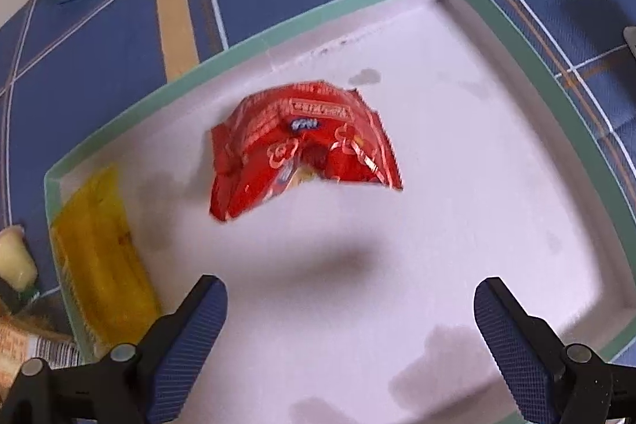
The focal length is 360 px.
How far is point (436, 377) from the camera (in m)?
0.151
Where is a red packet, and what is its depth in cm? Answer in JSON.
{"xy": [300, 149], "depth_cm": 13.6}
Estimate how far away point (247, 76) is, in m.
0.194
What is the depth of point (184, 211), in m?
0.182
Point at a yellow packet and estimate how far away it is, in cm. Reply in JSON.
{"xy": [100, 260], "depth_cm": 13.5}
